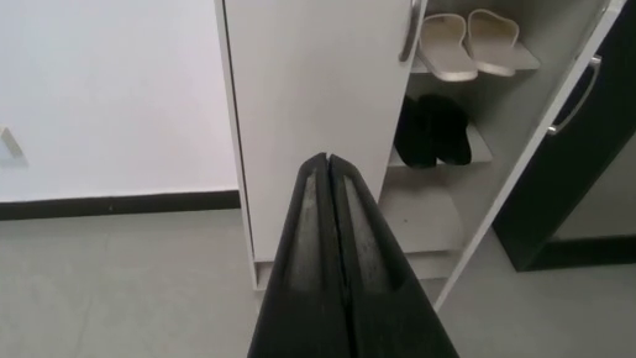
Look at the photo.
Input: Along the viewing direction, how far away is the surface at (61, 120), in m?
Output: Somewhere near 0.883 m.
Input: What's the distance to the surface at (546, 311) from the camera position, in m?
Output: Roughly 1.031 m.
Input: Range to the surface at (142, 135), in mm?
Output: Around 937 mm.
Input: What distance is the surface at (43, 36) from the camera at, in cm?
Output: Somewhere near 75.1 cm.
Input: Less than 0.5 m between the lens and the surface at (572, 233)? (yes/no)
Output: No.
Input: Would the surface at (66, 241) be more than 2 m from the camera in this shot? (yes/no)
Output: No.
